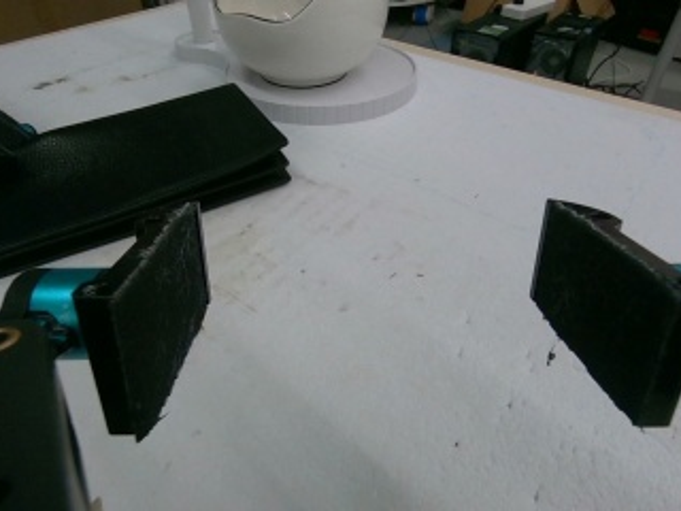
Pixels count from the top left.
What's the distance from my viewpoint to the case at (118, 160)?
[A] 51.8 cm
[B] 96.8 cm
[C] 27.7 cm
Answer:
[C] 27.7 cm
Give me the range from the camera to the spot at (539, 358).
[A] 19.3 cm
[B] 9.2 cm
Answer:
[A] 19.3 cm
The spot at (413, 30): less than 120 cm from camera?
[A] No
[B] Yes
Answer:
[A] No
Find the depth of the spot at (518, 454).
[A] 10.6 cm
[B] 24.9 cm
[C] 16.2 cm
Answer:
[C] 16.2 cm
